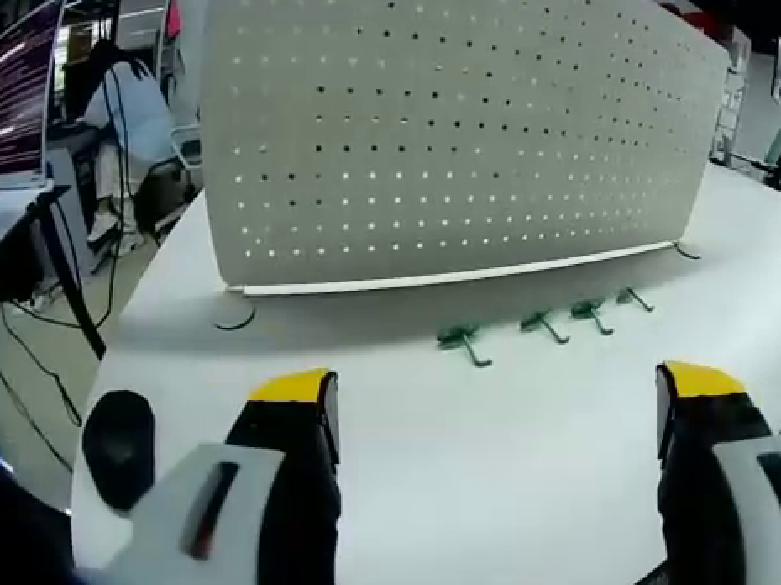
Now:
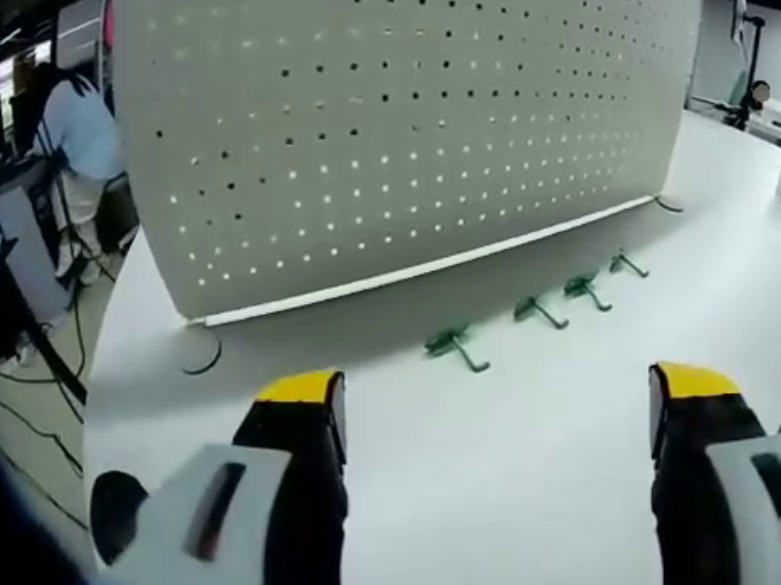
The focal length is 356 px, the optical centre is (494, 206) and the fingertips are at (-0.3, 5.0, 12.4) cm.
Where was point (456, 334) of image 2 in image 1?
[466, 333]
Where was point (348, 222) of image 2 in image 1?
[386, 225]
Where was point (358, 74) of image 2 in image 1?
[409, 100]
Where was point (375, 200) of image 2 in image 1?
[412, 209]
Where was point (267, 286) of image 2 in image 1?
[305, 269]
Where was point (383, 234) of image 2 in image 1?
[415, 240]
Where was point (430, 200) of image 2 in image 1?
[460, 217]
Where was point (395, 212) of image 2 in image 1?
[428, 222]
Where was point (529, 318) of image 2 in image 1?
[535, 331]
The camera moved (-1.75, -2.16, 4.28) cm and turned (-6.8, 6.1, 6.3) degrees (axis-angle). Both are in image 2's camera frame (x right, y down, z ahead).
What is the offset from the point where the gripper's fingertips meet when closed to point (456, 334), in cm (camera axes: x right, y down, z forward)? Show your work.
Same point in image 1: (466, 333)
Lens distortion: small
Corrected for the turn = (466, 333) rotated by (6.8, -6.1, -6.3) degrees = (441, 293)
Parallax in y = 293 - 334 = -41 px
Pixels from centre = 293 - 206 = 87 px
Depth = (focal length * move down - pixels from centre * move ahead) / parallax = (356 * (-2.16) - 87 * 4.28) / (-41) = (-768.96 - 372.36) / (-41) = -1141.32 / (-41) = 27.8 cm
Right of the camera: about -3.1 cm
Down from the camera: about 10.5 cm
Offset = (right, down, depth) - fingertips = (-3.1, 10.5, 27.8) - (-0.3, 5.0, 12.4) = (-2.8, 5.5, 15.4) cm
Between the fingers? no
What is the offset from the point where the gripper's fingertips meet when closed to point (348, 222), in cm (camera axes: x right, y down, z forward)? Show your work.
Same point in image 1: (386, 225)
Lens distortion: small
Corrected for the turn = (386, 225) rotated by (6.8, -6.1, -6.3) degrees = (344, 197)
Parallax in y = 197 - 222 = -25 px
Pixels from centre = 197 - 206 = -9 px
Depth = (focal length * move down - pixels from centre * move ahead) / parallax = (356 * (-2.16) - (-9) * 4.28) / (-25) = (-768.96 - (-38.52)) / (-25) = -730.44 / (-25) = 29.2 cm
Right of the camera: about -12.8 cm
Down from the camera: about 1.4 cm
Offset = (right, down, depth) - fingertips = (-12.8, 1.4, 29.2) - (-0.3, 5.0, 12.4) = (-12.5, -3.6, 16.8) cm
Between the fingers? no
